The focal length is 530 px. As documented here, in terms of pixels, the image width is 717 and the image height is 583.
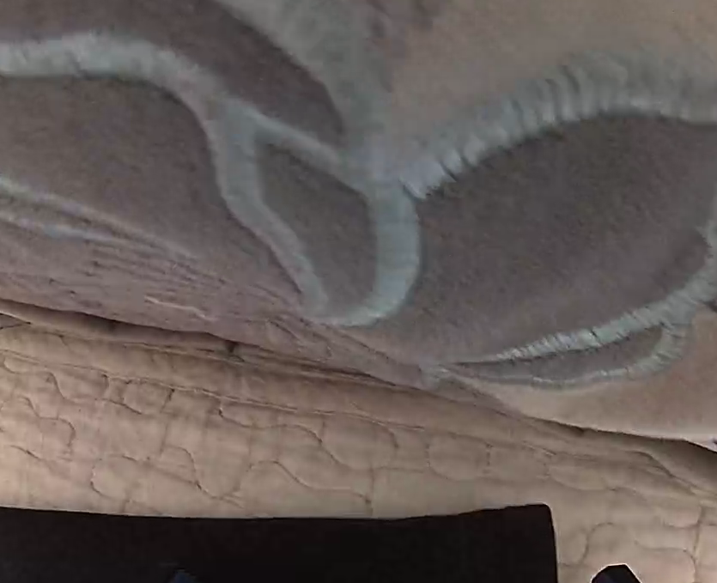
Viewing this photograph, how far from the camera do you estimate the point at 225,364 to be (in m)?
0.153

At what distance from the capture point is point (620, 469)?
0.410 ft

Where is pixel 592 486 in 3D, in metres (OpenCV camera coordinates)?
(0.063, 0.049, 0.123)

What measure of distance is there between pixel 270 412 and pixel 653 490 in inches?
4.30

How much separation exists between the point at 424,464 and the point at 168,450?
7.2cm

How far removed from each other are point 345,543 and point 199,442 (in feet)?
0.166

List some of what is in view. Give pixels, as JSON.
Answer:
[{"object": "embroidered beige pillow", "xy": [379, 90]}]

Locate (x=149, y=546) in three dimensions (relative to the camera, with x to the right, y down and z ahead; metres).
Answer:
(-0.057, 0.065, 0.121)

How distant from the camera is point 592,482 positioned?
0.124 m

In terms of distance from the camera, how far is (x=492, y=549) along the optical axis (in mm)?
116

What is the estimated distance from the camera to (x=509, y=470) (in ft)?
0.419

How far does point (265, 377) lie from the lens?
0.488 ft

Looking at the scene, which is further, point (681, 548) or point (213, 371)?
point (213, 371)

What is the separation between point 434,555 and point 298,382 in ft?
0.200

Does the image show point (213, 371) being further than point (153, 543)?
Yes

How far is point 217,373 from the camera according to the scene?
15.1cm

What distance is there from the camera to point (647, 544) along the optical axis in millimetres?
112
